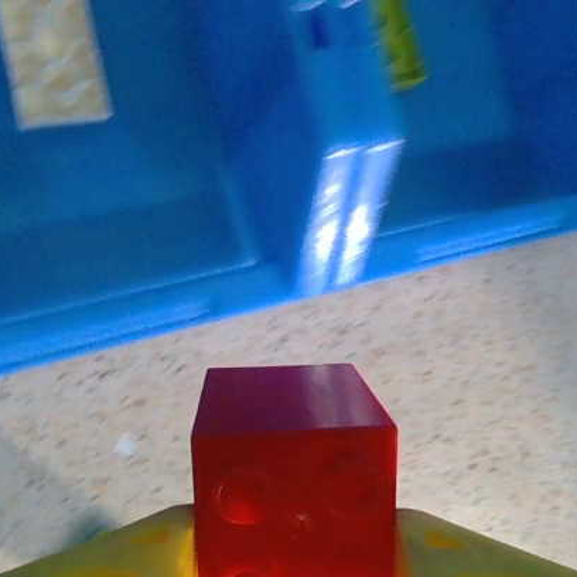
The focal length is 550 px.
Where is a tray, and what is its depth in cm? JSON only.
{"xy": [91, 333], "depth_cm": 17.9}
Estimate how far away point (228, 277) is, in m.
0.190
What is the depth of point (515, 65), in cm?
26.8
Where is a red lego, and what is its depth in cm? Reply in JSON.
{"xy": [292, 424], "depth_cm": 8.7}
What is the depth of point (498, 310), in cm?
28.2
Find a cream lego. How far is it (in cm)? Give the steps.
Position in the image: (48, 57)
Opposite edges: (7, 69), (96, 49)
Span in the image = sqrt((96 - 7)^2 + (69 - 49)^2) = 91 px
Actual span: about 3.3 cm
Depth = focal length * actual span / span in the image = 550 * 3.3 / 91 = 19.9 cm
